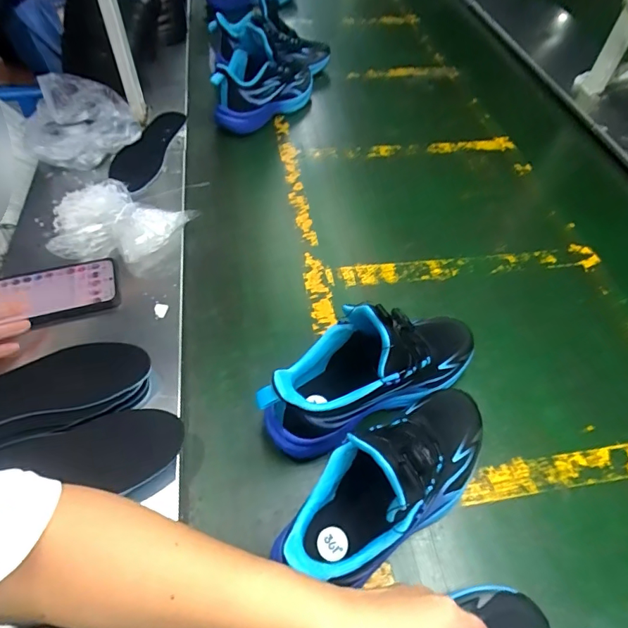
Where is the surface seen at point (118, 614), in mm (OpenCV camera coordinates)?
(-107, 165, 240)

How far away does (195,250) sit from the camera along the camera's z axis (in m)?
0.639

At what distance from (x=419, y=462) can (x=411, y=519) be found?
4.9 centimetres

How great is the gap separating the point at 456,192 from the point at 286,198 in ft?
0.970

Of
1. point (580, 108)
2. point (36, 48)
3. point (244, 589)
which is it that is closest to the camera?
point (244, 589)

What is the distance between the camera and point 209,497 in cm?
45.1

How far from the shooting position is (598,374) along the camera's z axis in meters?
0.569

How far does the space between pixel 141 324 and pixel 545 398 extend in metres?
0.512

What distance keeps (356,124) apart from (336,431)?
674 millimetres

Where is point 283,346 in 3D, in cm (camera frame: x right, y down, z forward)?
(-3.9, 4.2, 55.8)

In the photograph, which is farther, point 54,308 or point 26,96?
point 26,96

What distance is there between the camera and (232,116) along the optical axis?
823 mm

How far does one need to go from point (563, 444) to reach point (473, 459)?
0.136 metres

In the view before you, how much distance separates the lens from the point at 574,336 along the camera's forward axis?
1.982 feet

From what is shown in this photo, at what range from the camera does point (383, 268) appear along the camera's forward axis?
64.6cm

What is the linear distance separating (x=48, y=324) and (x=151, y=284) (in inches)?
5.20

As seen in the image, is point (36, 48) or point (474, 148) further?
point (36, 48)

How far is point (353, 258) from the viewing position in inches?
25.93

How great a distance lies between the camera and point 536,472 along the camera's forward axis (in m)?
0.476

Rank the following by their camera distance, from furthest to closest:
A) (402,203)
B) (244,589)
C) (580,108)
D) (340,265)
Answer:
(580,108) → (402,203) → (340,265) → (244,589)

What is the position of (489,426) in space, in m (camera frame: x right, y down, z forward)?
(0.202, 0.129, 0.503)

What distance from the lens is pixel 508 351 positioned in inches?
22.84

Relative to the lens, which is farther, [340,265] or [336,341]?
[340,265]
